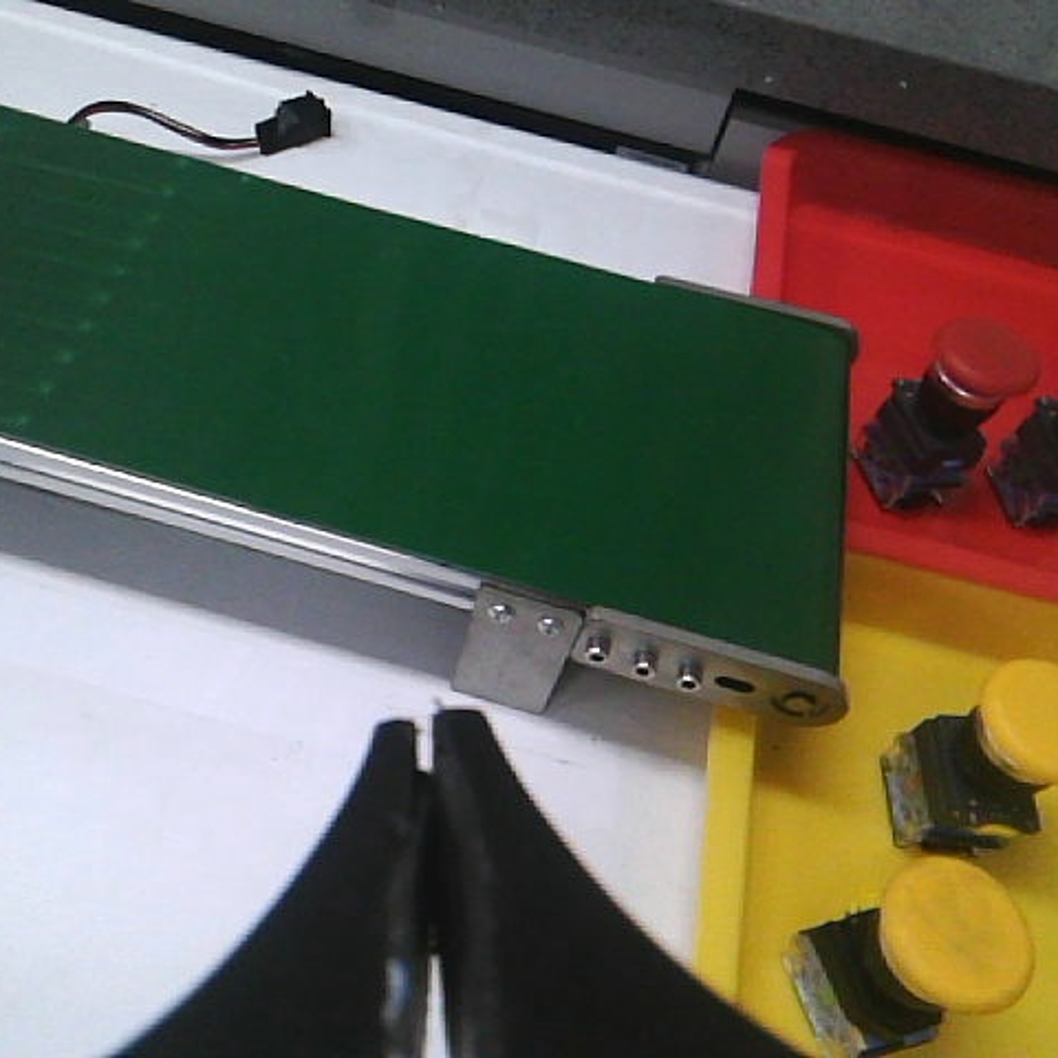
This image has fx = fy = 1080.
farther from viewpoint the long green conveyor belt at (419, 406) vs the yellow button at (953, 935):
long green conveyor belt
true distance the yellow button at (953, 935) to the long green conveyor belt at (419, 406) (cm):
21.8
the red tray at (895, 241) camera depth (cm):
54.8
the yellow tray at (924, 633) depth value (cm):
41.2
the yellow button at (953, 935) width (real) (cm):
3.7
